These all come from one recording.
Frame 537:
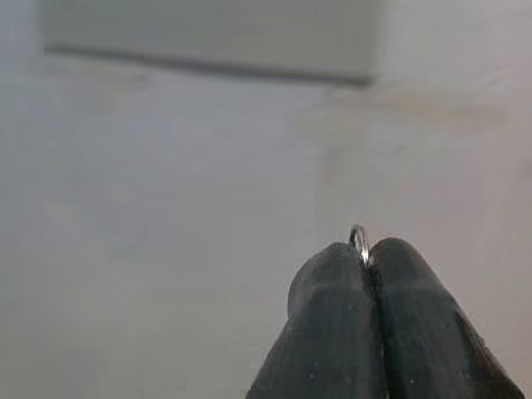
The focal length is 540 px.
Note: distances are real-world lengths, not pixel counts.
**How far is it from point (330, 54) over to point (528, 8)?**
15.7 centimeters

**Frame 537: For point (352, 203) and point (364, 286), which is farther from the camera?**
point (352, 203)

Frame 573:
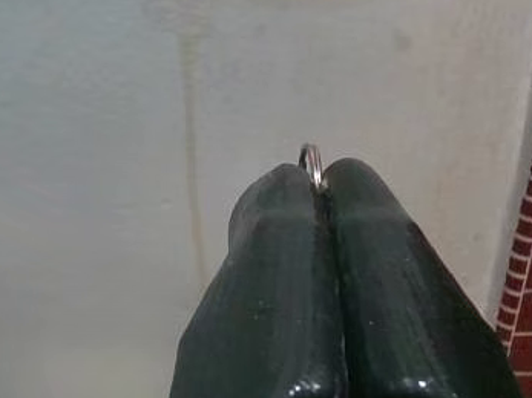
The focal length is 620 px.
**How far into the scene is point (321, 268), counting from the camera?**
6.8 centimeters

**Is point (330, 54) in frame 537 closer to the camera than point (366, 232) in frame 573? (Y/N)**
N

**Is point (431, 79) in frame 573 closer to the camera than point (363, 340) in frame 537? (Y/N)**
N

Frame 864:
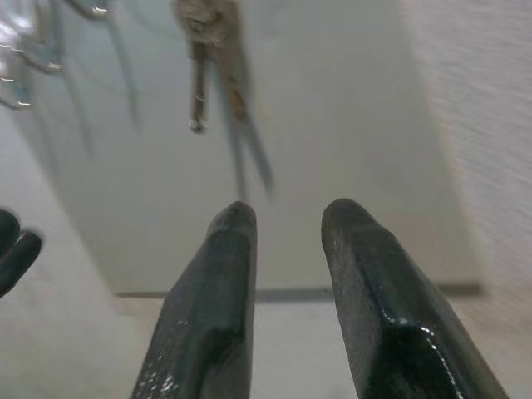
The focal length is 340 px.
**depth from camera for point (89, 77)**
17.4 centimeters

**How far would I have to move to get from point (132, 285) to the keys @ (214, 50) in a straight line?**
18.8 centimeters

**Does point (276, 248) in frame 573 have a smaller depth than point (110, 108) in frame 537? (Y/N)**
Y

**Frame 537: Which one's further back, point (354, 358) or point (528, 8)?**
point (528, 8)

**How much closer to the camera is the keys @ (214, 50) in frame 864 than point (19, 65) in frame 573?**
38.7 centimeters

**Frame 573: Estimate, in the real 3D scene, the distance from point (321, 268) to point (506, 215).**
55.5 centimeters

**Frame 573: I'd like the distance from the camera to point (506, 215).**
57.8 centimeters

